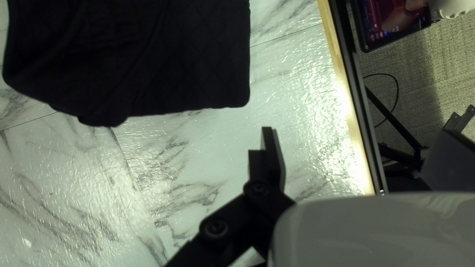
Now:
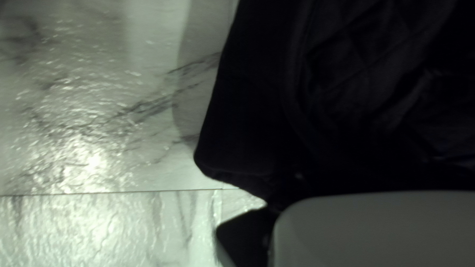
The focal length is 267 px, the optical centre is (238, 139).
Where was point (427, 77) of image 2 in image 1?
out of view
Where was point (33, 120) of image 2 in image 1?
out of view
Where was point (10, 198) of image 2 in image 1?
out of view
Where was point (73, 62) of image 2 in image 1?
out of view
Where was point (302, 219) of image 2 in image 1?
on the gripper
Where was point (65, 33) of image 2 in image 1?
out of view
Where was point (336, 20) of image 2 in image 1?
out of view
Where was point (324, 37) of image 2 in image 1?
out of view
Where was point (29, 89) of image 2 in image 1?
out of view
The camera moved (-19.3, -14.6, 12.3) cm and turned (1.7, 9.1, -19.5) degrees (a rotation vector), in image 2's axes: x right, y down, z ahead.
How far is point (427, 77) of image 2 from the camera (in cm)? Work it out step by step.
Same point in image 1: out of view, so can't triangulate
Depth ≈ 20.2 cm
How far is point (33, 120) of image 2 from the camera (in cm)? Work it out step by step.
Same point in image 1: out of view, so can't triangulate
Depth ≈ 15.8 cm
